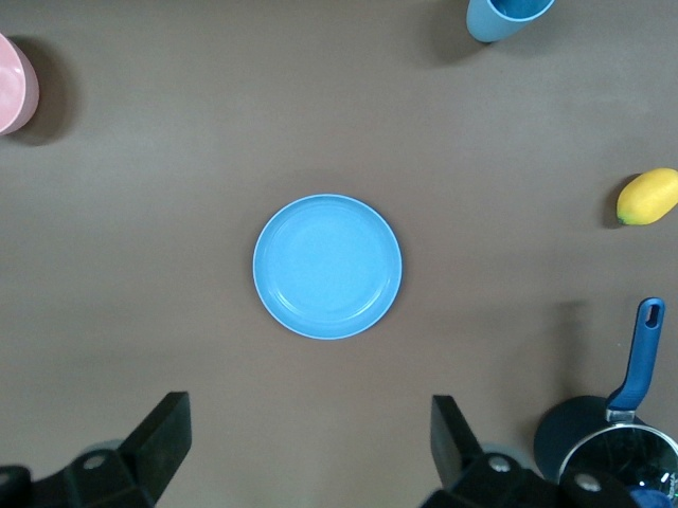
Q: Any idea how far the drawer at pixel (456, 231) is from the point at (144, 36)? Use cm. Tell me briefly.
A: I can't spot any drawer.
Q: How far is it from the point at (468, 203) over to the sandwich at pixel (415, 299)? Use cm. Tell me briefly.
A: I can't see the sandwich here.
